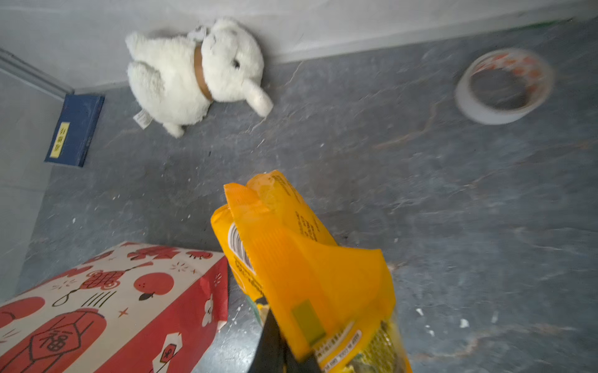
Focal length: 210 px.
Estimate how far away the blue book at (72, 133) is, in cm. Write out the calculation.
True size ≈ 18.5 cm
Edges: (63, 164), (85, 94)
Apparent size = √((85 − 63)² + (164 − 94)²) = 73 px
Distance = focal length × true size ÷ apparent size = 210 × 18.5 ÷ 73 = 53.2 cm
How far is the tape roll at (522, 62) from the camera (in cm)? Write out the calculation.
True size ≈ 9.3 cm
Edges: (483, 55), (523, 116)
Apparent size = √((523 − 483)² + (116 − 55)²) = 73 px
Distance = focal length × true size ÷ apparent size = 210 × 9.3 ÷ 73 = 26.8 cm
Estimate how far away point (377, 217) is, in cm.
30.5
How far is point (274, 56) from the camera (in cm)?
42.4
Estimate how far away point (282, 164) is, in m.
0.367
